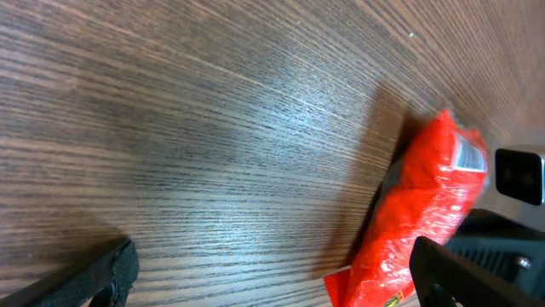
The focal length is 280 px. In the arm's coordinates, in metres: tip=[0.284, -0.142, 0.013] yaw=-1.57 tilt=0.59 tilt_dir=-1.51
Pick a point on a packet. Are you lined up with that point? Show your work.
Packet: at (422, 212)
Going straight down, the gripper lands at: (231, 208)
Offset right in the picture ≈ 0.108 m
Offset up in the picture ≈ -0.027 m
Picture right, in the arm's axes = (cos(yaw), sin(yaw)) = (cos(-1.57), sin(-1.57)) = (0.001, -1.000)
Picture up, in the arm's axes = (-sin(yaw), cos(yaw)) = (1.000, 0.001)
Move = offset right * picture right + offset up * picture up = 0.108 * (0.001, -1.000) + (-0.027) * (1.000, 0.001) = (-0.027, -0.108) m
Target = tip + move = (0.284, -0.142) + (-0.027, -0.108) = (0.257, -0.250) m
Distance to move = sqrt((-0.027)^2 + (-0.108)^2) = 0.111 m
Lined up (within 0.02 m)? 0.111 >= 0.02, so no
